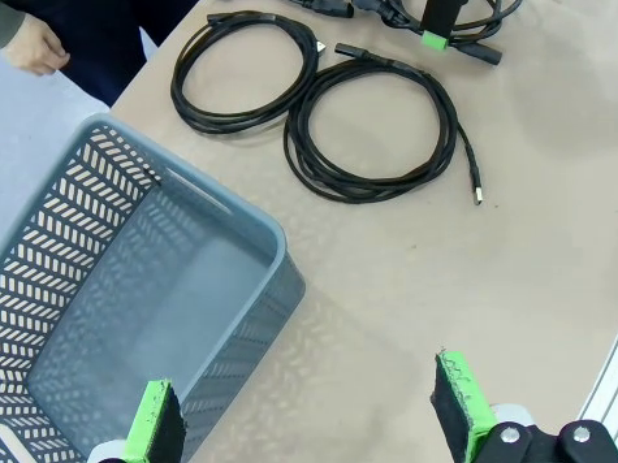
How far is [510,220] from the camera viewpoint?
0.40 meters

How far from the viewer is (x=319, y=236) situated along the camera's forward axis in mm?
432

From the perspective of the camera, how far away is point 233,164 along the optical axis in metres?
0.47

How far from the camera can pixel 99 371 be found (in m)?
0.43

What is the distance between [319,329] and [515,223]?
7.95 inches

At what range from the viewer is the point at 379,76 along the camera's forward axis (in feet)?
1.54

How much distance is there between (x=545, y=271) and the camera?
38.3cm

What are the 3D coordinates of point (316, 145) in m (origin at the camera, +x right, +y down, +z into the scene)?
(0.008, -0.085, 0.459)

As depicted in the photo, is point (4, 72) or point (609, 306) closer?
point (609, 306)

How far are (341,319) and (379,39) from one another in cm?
30.2

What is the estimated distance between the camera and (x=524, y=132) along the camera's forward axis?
1.388 feet

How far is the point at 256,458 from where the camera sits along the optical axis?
38.3 cm

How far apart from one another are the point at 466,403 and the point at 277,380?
0.32 meters

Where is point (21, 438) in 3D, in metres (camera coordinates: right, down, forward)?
(-0.270, 0.196, 0.355)

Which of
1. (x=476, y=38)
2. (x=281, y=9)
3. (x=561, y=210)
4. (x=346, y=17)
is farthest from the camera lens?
(x=281, y=9)

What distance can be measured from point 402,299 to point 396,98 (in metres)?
0.20

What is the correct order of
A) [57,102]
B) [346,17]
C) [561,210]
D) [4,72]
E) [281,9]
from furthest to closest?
[4,72], [57,102], [281,9], [346,17], [561,210]

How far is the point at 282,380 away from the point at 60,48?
681 millimetres

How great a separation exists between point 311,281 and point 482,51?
286mm

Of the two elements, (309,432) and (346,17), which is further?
(346,17)

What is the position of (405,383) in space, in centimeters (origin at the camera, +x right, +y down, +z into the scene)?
(8.2, 12.8, 38.0)

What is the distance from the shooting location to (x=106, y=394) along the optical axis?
42.4 centimetres
